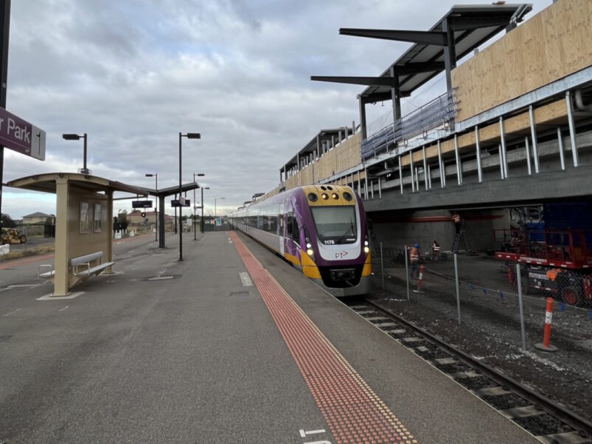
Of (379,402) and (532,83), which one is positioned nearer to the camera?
(379,402)

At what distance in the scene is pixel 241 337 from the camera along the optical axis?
5.57 meters

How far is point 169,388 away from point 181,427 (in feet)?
2.69

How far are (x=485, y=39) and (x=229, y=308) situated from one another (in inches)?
554

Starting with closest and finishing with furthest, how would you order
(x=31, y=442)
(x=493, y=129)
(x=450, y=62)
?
(x=31, y=442) → (x=493, y=129) → (x=450, y=62)

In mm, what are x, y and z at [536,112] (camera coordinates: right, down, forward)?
(4702, -2138, 7045)

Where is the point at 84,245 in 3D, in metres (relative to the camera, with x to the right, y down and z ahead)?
(-6.97, 0.78, 10.95)

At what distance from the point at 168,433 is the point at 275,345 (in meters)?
2.32

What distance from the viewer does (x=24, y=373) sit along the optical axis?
4.25m

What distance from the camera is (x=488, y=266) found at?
18805mm

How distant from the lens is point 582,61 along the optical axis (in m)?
6.07

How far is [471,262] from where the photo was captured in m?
20.4

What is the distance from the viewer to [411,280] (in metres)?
14.7

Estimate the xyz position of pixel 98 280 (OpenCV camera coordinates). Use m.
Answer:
(-7.07, 2.08, 11.87)

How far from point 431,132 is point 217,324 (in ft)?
27.1

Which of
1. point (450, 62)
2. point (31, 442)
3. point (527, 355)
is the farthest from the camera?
point (450, 62)

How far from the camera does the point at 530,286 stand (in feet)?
38.9

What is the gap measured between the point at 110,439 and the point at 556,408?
4712 millimetres

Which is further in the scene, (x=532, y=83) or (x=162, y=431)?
(x=532, y=83)

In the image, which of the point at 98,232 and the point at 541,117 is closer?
the point at 541,117

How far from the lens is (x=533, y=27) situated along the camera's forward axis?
22.8 feet

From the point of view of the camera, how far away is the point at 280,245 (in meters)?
15.0

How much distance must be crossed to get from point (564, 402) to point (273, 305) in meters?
4.92
